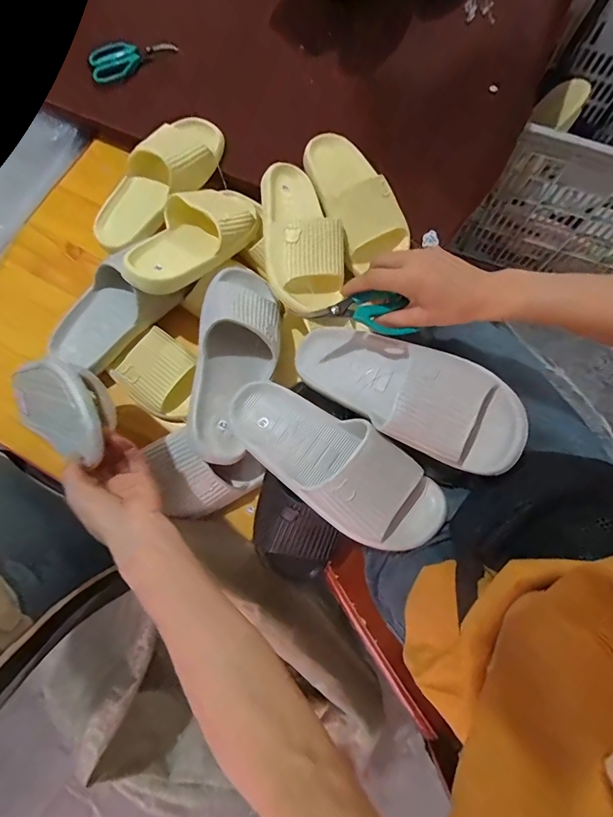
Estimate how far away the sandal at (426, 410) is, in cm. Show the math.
Opposite edges: (302, 340), (525, 446)
True span ~ 27.6 cm
Span in the image = sqrt((525 - 302)**2 + (446 - 340)**2) = 247 px
Focal length ~ 390 px
Distance from the camera = focal length * true span / span in the image = 390 * 27.6 / 247 = 43.6 cm
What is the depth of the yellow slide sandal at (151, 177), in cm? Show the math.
Opposite edges: (96, 239), (214, 124)
True span ~ 24.7 cm
Span in the image = sqrt((214 - 96)**2 + (239 - 124)**2) = 165 px
Distance from the camera = focal length * true span / span in the image = 390 * 24.7 / 165 = 58.4 cm
